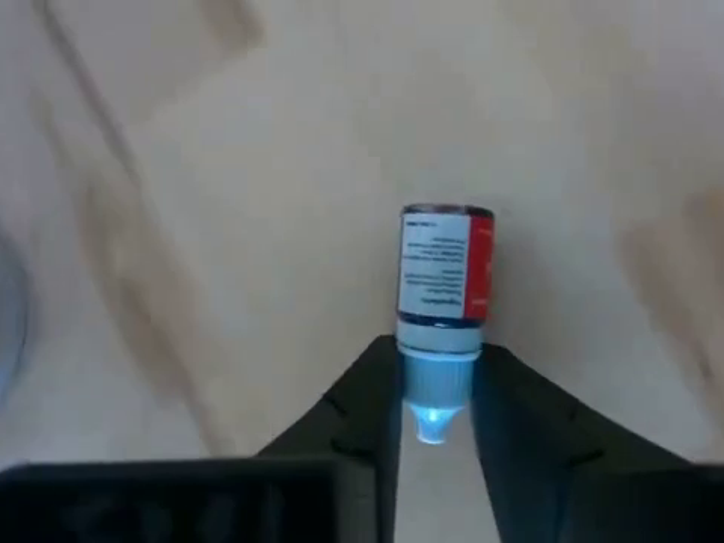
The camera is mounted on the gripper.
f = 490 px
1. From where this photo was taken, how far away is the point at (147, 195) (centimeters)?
Its depth is about 12.4 centimeters.
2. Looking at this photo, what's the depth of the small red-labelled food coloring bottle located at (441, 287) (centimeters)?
It's roughly 8.9 centimeters from the lens.
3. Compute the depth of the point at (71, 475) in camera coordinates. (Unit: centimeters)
Roughly 3.6 centimeters from the viewpoint.
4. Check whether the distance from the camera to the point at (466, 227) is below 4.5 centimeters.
No
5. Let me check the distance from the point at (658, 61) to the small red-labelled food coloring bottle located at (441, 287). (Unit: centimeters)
Close to 7.3 centimeters.
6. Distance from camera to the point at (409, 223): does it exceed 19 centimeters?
No
